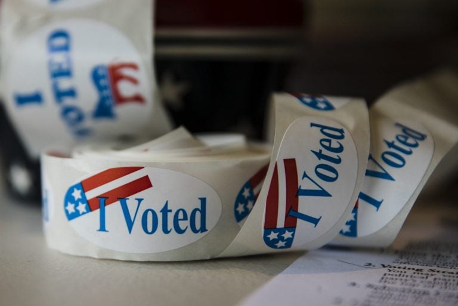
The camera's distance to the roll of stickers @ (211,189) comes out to 25.3 centimetres.
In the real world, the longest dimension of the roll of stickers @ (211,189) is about 10.0 centimetres.
